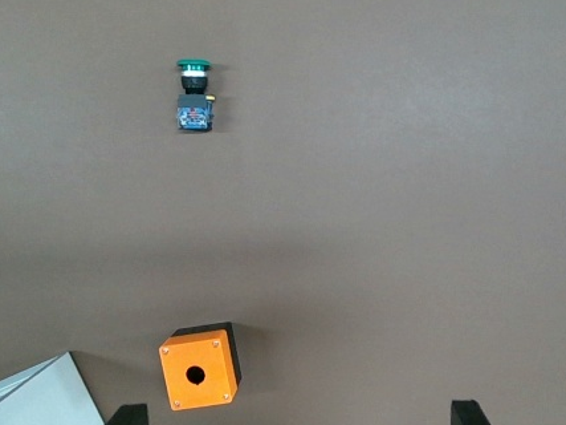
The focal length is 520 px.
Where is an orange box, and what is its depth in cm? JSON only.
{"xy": [200, 361], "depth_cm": 57.9}
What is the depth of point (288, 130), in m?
0.610
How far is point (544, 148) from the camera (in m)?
0.606
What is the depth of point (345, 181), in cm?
61.6
